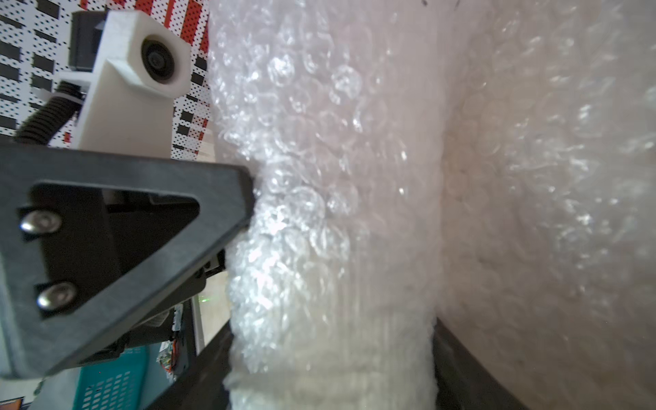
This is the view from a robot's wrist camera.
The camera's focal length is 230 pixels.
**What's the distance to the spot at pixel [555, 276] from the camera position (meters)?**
0.073 meters

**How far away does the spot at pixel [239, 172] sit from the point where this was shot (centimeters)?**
6.9 centimeters

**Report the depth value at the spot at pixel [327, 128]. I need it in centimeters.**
6.0 centimeters

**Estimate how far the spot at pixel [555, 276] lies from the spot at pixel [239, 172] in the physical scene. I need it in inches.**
4.1 inches

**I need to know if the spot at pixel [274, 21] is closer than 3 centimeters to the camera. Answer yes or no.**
no

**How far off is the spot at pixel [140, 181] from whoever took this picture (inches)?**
3.0 inches

